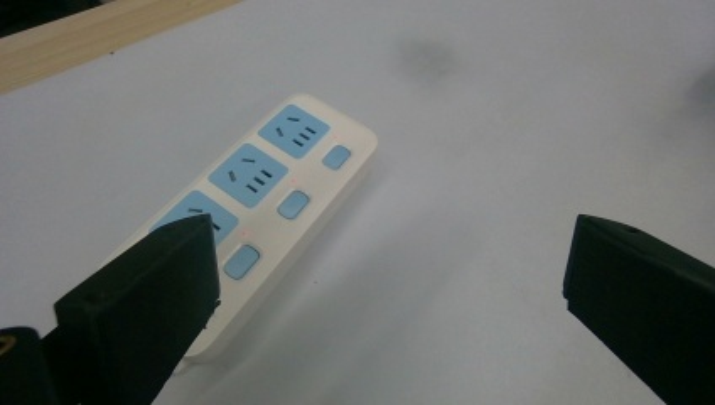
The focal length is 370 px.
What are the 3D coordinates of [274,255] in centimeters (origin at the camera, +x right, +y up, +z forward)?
(-4.4, -2.7, 19.0)

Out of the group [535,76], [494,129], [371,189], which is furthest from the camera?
[535,76]

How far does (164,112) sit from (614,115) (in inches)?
14.49

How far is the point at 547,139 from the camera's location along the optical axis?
0.293 m

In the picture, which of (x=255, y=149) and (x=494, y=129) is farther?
(x=494, y=129)

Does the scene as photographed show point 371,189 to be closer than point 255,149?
No

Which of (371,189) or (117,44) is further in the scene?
(117,44)

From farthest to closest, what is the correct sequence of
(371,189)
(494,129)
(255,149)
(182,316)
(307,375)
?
(494,129) → (371,189) → (255,149) → (307,375) → (182,316)

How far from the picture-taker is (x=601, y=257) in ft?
0.255

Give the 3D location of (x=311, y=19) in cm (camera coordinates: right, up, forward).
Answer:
(-4.3, 16.8, 33.3)

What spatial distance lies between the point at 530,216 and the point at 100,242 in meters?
0.277

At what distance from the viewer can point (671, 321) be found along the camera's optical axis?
65mm

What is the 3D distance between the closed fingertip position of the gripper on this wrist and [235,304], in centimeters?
10.2

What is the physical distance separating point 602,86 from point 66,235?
433mm

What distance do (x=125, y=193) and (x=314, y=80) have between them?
0.160 metres

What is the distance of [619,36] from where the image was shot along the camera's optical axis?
37.2 cm

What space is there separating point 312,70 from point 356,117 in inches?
2.36

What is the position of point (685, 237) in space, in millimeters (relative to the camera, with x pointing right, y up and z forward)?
(237, -25, 262)

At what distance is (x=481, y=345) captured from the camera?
0.210 metres

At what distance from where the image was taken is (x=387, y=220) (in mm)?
242

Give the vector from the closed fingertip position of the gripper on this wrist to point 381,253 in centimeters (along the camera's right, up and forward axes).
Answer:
(0.6, -2.5, 11.7)

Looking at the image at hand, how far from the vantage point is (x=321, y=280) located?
21.8cm

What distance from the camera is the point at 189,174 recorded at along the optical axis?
0.243m

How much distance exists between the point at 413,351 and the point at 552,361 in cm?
8.1

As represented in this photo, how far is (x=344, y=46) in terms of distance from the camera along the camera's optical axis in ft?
1.051

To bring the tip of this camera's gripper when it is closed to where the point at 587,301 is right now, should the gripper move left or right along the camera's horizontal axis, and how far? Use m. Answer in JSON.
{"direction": "right", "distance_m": 0.042}

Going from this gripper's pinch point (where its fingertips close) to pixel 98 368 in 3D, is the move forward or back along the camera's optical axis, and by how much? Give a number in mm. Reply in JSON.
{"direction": "back", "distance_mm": 59}
